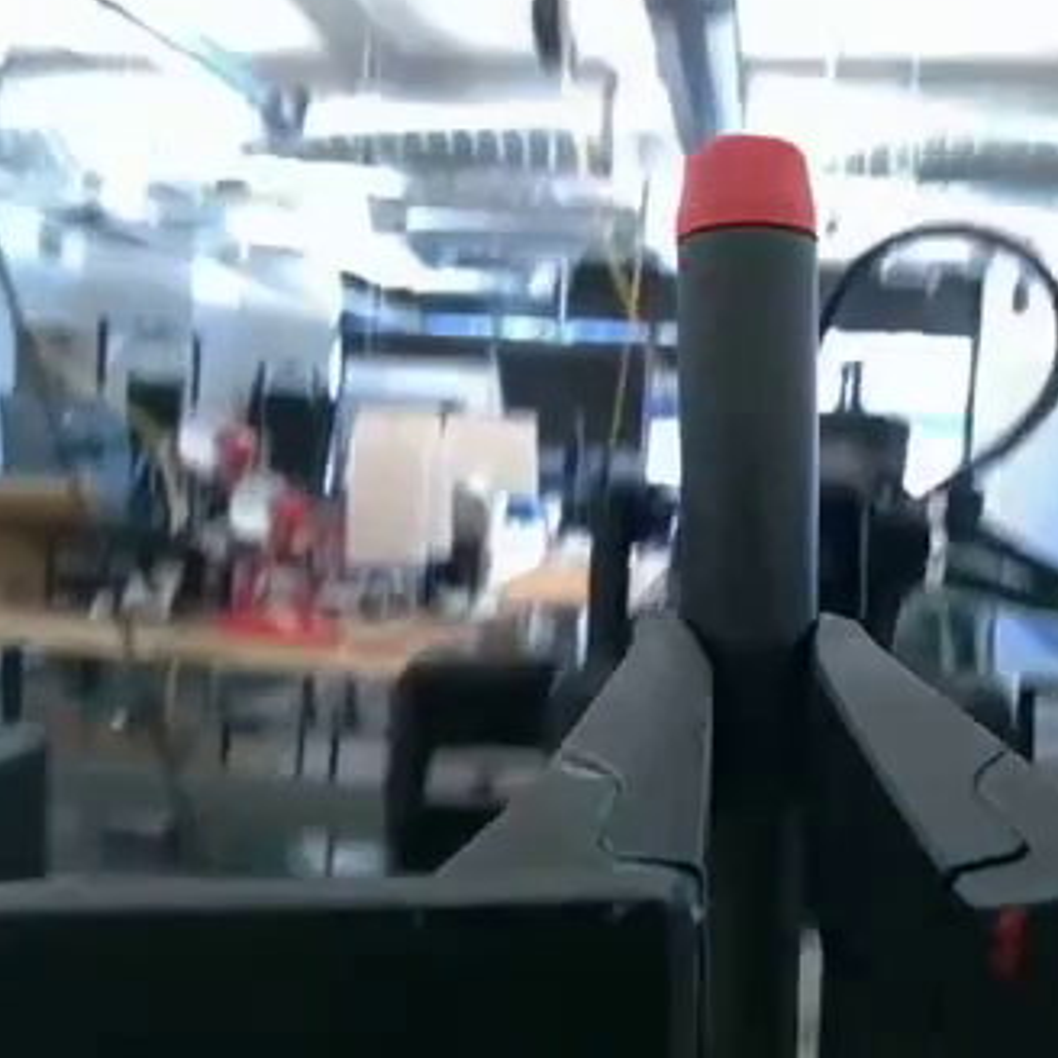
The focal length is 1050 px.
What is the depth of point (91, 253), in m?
5.060
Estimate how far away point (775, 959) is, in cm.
9.4
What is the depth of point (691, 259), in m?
0.105
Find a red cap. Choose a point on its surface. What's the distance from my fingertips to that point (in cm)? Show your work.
Where the fingertips would meet: at (769, 671), depth ≈ 11.0 cm
Red cap: at (746, 172), depth ≈ 10.6 cm
Forward = object depth − fingertip depth = 10.6 − 11.0 = -0.4 cm
Right of the fingertips ≈ -0.3 cm
Down from the fingertips ≈ -5.1 cm
Straight-line distance = √(forward² + right² + down²) = √((-0.4)² + (-0.3)² + (-5.1)²) = 5.1 cm
